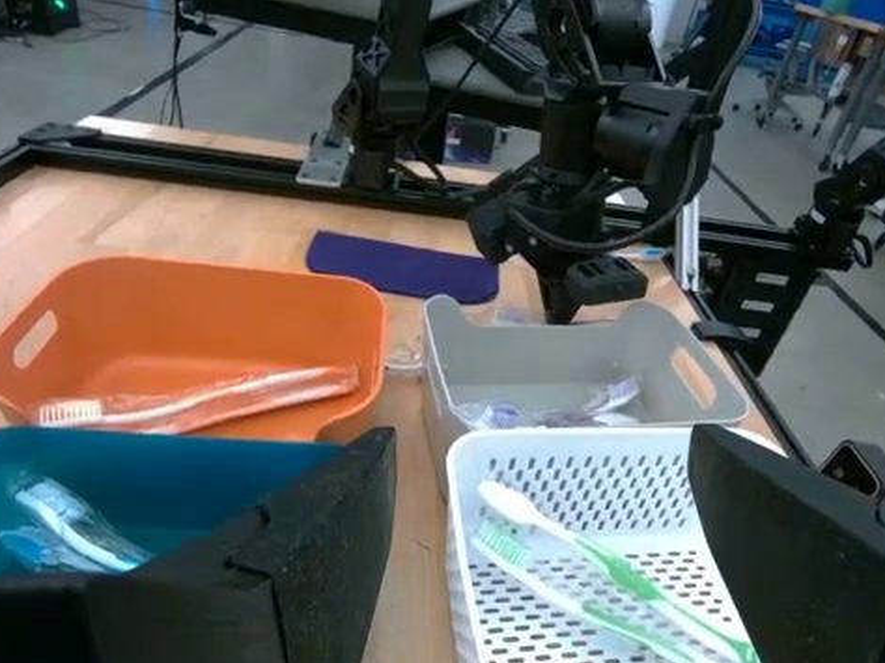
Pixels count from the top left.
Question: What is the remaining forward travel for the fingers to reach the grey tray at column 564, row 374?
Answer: about 35.0 cm

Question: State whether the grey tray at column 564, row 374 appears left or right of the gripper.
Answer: right

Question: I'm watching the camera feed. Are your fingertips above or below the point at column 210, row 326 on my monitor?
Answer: below

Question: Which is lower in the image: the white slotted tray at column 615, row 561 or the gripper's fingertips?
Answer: the white slotted tray at column 615, row 561

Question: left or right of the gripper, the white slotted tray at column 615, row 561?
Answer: right

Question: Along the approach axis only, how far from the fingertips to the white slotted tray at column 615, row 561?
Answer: about 15.1 cm

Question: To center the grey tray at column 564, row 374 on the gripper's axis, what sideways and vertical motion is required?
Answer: right: 5.2 cm and down: 13.5 cm

